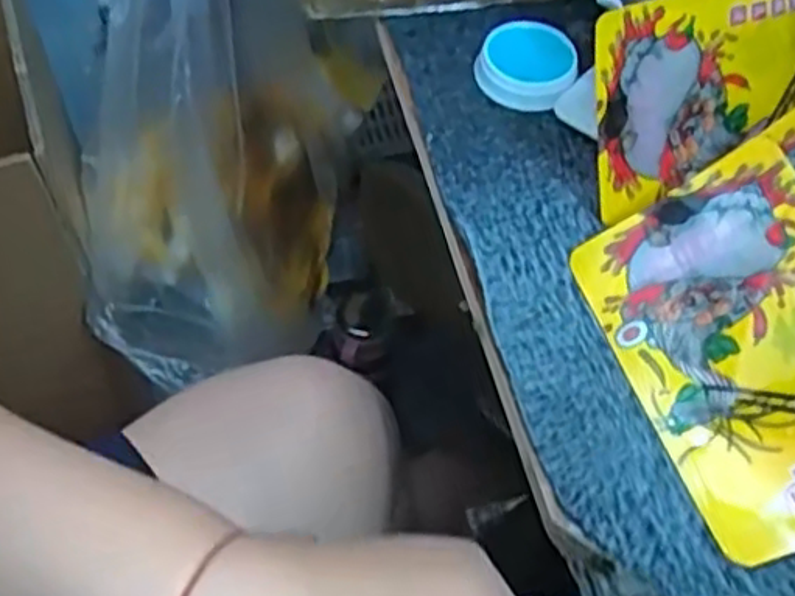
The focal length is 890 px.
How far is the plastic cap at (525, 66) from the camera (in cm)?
53.4
